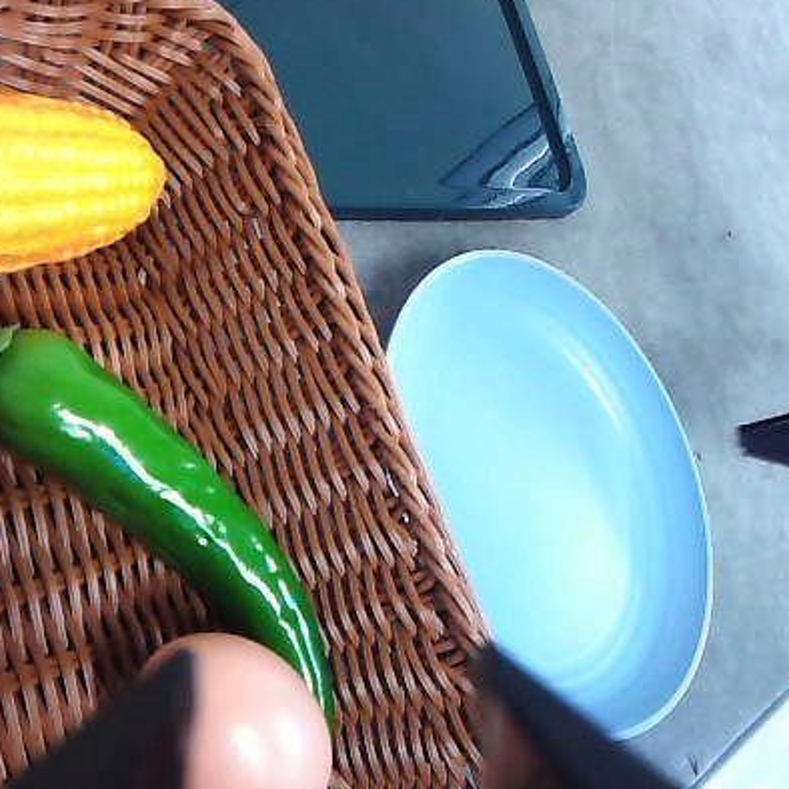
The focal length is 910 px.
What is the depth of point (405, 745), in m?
0.270
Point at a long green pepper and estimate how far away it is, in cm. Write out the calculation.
Location: (45, 399)
Endpoints: (122, 523), (190, 444)
Apparent span = √((190 - 122)² + (523 - 444)²) = 104 px
Actual span ≈ 2.7 cm
Distance = focal length × actual span / apparent span = 910 × 2.7 / 104 = 23.6 cm
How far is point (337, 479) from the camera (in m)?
0.268
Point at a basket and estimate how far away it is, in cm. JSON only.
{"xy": [227, 309], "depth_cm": 27.8}
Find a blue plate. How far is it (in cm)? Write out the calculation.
Location: (547, 429)
Endpoints: (479, 253), (659, 720)
Apparent span = √((659 - 479)² + (720 - 253)²) = 500 px
Actual span ≈ 20.6 cm
Distance = focal length × actual span / apparent span = 910 × 20.6 / 500 = 37.5 cm
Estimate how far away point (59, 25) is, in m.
0.244
